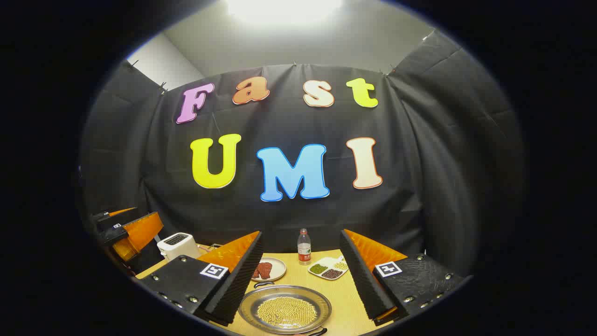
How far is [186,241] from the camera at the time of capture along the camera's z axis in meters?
0.474

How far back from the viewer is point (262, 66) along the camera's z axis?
0.795m

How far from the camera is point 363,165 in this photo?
0.752 metres

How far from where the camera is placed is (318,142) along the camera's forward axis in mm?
763

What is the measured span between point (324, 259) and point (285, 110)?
0.902m

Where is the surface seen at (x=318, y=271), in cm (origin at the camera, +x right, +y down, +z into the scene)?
(8.5, 49.0, 50.9)

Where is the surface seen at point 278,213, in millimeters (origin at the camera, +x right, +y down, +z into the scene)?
(-105, 242, 733)

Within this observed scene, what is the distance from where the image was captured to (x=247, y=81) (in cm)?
77.9

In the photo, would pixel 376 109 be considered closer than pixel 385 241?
No

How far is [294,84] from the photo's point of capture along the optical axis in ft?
2.582

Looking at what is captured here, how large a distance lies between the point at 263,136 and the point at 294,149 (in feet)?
0.602

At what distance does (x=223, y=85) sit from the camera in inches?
30.15

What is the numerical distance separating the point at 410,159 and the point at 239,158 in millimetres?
983

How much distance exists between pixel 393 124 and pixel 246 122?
89.7 centimetres

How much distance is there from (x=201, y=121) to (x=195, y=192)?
49.4 centimetres

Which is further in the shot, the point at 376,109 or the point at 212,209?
the point at 376,109

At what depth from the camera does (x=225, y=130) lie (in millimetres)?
743

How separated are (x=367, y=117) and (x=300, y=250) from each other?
896mm

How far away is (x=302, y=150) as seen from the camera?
755mm

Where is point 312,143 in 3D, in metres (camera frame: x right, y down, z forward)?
(0.070, -0.163, 0.760)
